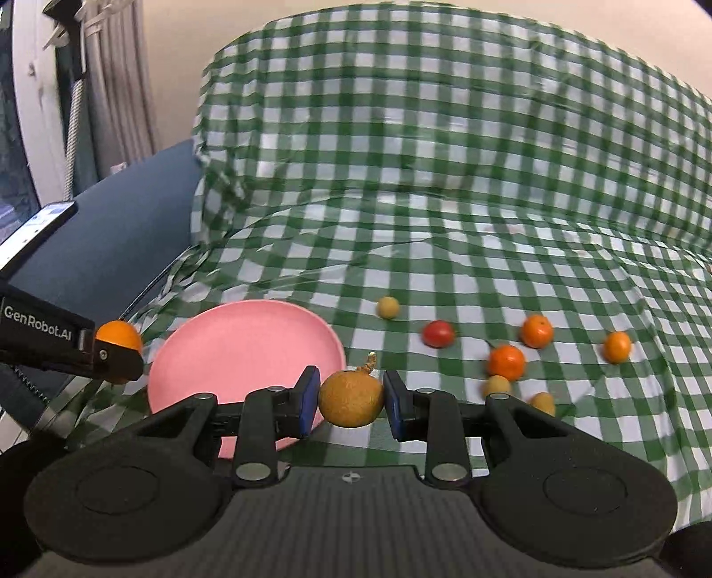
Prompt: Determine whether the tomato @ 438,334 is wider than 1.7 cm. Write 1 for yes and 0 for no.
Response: 1

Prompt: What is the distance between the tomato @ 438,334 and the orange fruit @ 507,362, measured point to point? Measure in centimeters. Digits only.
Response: 8.3

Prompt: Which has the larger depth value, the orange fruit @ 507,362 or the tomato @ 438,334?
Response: tomato

